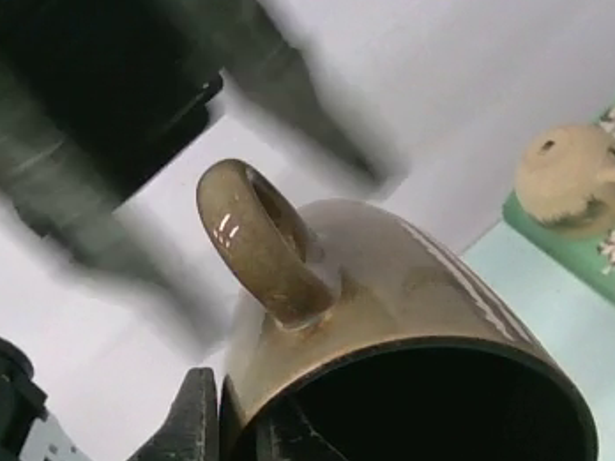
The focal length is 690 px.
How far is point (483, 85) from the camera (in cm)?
76.5
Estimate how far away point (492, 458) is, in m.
0.153
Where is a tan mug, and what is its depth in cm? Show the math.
Location: (363, 324)
Endpoints: (226, 358), (531, 334)
Size in pixels = √((531 - 226)² + (358 - 334)²) = 306 px
Actual size ≈ 5.7 cm
Depth = focal length · actual size / size in pixels = 690 · 5.7 / 306 = 12.9 cm
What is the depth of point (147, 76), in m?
0.174
